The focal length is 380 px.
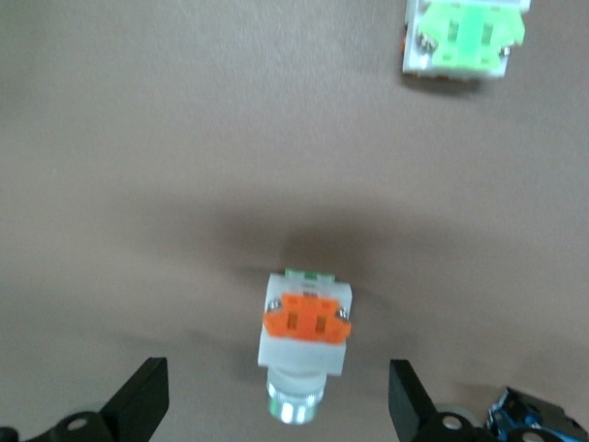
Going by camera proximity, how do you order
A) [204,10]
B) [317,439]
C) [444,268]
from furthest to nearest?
[317,439] → [444,268] → [204,10]

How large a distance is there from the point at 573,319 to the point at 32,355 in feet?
0.89

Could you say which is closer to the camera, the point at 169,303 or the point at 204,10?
the point at 204,10

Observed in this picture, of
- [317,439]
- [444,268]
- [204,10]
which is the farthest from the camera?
[317,439]

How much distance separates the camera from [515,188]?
0.543 feet

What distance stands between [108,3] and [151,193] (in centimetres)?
7.9

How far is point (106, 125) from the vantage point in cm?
16.6

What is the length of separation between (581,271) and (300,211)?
136 mm

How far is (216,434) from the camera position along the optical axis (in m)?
0.20

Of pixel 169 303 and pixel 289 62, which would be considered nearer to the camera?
pixel 289 62

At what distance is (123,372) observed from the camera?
194 mm

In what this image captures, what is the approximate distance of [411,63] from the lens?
14.0cm

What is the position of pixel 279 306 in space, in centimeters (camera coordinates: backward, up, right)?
(-15.5, -3.6, -0.6)

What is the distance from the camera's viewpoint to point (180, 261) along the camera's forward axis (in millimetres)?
179

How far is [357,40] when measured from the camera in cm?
15.5

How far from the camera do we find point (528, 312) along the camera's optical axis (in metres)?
0.18

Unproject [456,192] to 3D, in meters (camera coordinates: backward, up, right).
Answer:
(-0.167, 0.013, 0.073)

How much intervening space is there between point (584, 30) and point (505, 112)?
0.04 m

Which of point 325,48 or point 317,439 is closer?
point 325,48

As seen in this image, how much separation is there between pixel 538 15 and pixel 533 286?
0.12 m

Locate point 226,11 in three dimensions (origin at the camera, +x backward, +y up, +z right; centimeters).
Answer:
(-15.4, 8.6, -2.8)

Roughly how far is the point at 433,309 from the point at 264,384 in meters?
0.09

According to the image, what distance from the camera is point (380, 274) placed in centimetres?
17.7
